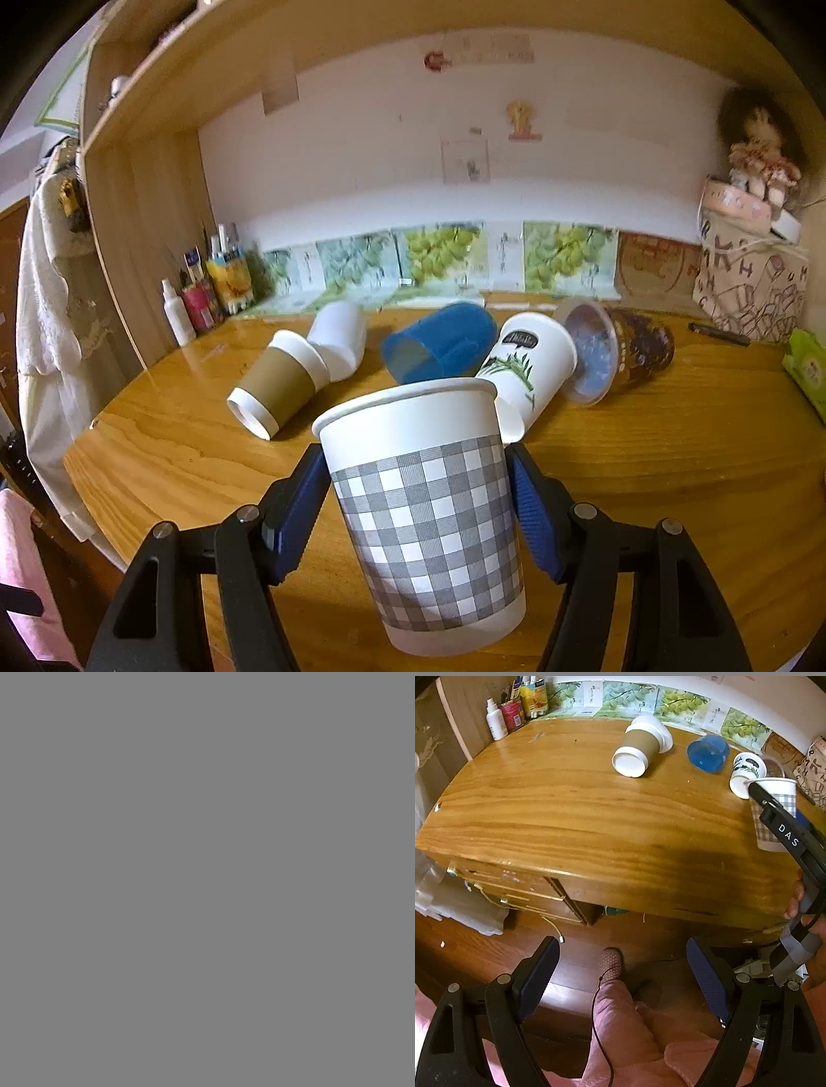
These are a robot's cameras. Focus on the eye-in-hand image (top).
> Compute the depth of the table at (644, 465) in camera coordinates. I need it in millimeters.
Approximately 181 millimeters.
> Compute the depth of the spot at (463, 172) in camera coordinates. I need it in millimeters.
Approximately 410 millimeters.
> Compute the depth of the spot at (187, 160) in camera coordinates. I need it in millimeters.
Approximately 433 millimeters.
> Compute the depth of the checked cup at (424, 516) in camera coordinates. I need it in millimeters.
Approximately 80 millimeters.
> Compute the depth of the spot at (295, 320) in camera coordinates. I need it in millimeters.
Approximately 488 millimeters.
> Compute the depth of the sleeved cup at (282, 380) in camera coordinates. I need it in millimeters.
Approximately 251 millimeters.
